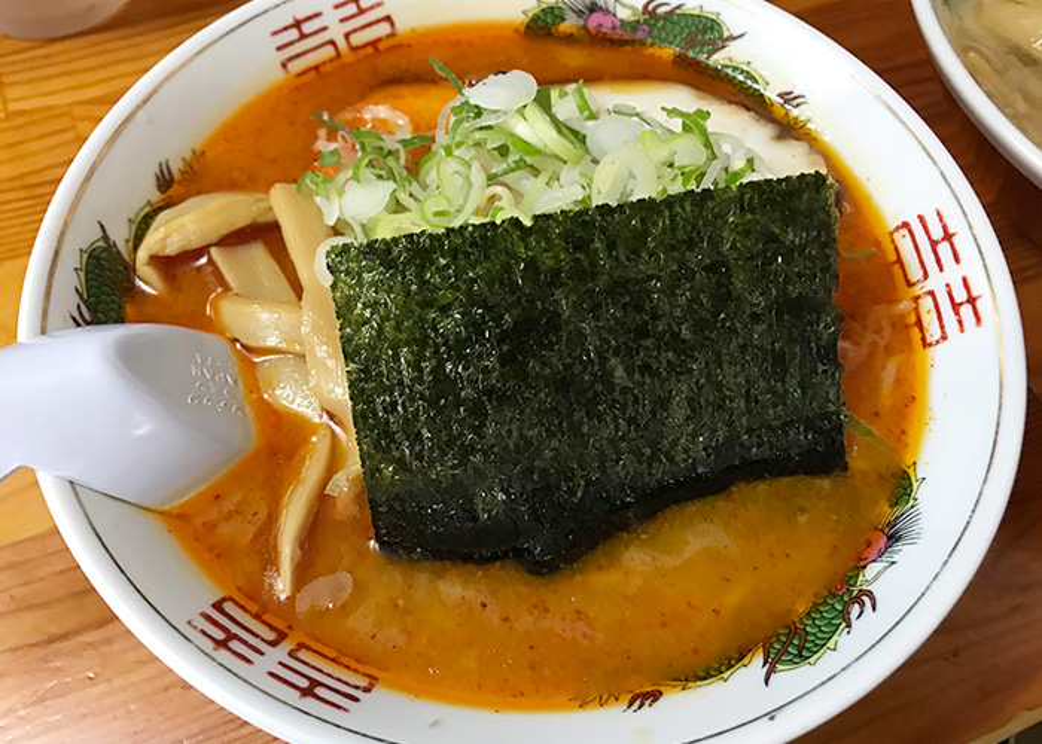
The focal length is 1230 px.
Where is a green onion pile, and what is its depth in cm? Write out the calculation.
Position in the image: (517, 158)
Edges: (298, 180), (740, 140)
Size in pixels = √((740 − 298)² + (180 − 140)²) = 444 px
True size ≈ 9.0 cm
Distance from the camera = focal length × true size / size in pixels = 1230 × 9.0 / 444 = 24.9 cm
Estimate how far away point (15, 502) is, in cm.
24.2
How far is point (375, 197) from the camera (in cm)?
24.6
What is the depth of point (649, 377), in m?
0.220
